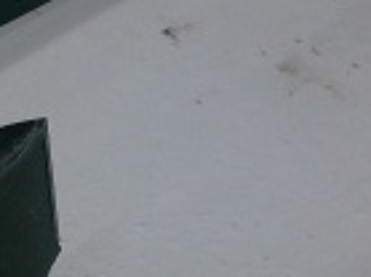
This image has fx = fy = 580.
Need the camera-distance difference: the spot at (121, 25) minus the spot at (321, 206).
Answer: The spot at (121, 25) is 72 mm farther back.
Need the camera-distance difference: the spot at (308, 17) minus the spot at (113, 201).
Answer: The spot at (308, 17) is 72 mm farther back.
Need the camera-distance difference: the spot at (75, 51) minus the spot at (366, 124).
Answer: The spot at (75, 51) is 31 mm farther back.
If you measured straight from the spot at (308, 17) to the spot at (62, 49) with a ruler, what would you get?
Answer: 103 mm
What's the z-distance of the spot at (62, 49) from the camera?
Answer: Around 230 mm.
